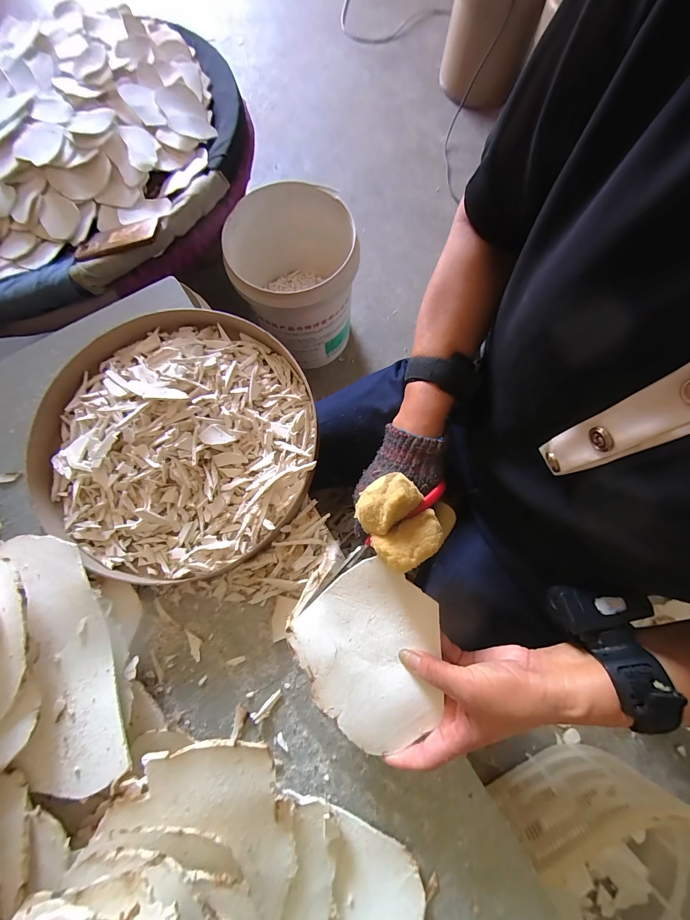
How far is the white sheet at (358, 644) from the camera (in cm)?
29.3
